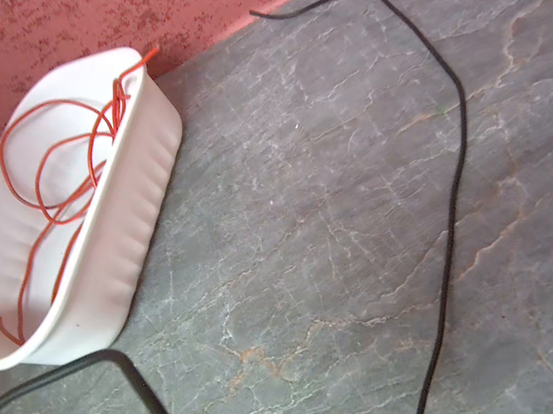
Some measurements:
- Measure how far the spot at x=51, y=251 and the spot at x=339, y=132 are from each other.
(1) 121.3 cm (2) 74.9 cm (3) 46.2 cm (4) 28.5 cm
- (4) 28.5 cm
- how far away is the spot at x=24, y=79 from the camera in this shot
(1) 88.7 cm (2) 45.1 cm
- (2) 45.1 cm
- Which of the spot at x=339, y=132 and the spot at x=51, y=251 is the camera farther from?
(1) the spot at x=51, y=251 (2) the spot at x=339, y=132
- (1) the spot at x=51, y=251
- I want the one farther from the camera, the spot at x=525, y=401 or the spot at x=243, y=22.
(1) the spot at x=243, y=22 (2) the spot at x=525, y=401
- (1) the spot at x=243, y=22
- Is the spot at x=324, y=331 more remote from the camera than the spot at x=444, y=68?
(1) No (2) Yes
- (1) No
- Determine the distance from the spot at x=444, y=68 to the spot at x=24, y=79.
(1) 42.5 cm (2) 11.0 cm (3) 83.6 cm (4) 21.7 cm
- (1) 42.5 cm
